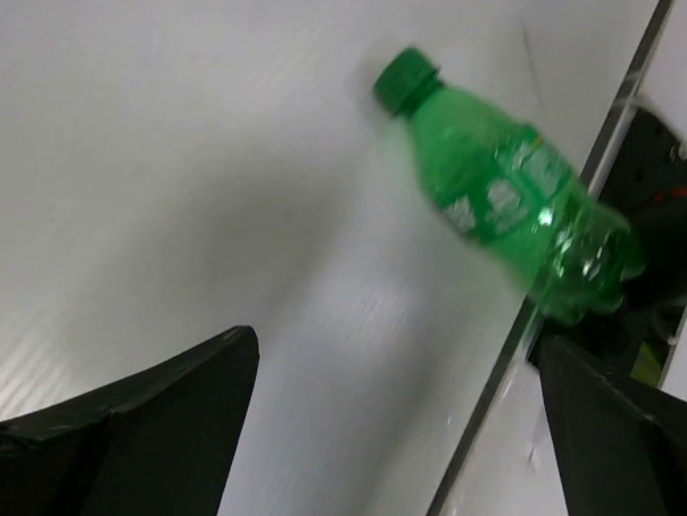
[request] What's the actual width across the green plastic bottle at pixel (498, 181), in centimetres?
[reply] 6.0 cm
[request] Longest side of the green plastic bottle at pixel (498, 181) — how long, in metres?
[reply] 0.165 m
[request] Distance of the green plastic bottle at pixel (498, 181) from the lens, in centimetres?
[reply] 23.6 cm
